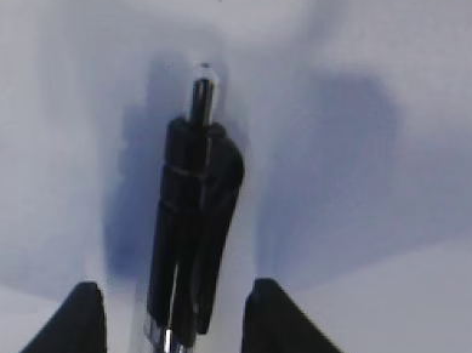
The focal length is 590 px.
how far is the pen at (202,178) off the gripper centerline, left or right in millimeters?
Looks like 6 mm right.

Up or down in my own frame, to aim at the pen at (202,178)?
Up in the wrist-cam view.

Camera-to-pen at (202,178) range in millimeters?
Estimated at 114 mm.

